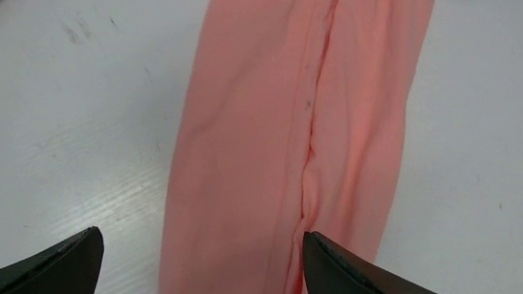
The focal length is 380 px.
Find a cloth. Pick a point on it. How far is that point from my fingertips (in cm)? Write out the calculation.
Where the fingertips would meet: pixel (200, 237), depth ≈ 14.9 cm
Cloth: pixel (288, 150), depth ≈ 34.2 cm
Forward = object depth − fingertip depth = 34.2 − 14.9 = 19.3 cm
Right of the fingertips ≈ 7.2 cm
Down from the fingertips ≈ -5.7 cm
Total distance = √(forward² + right² + down²) = √(19.3² + 7.2² + (-5.7)²) = 21.4 cm
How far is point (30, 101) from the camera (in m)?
0.326
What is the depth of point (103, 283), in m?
0.319
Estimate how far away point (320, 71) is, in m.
0.349
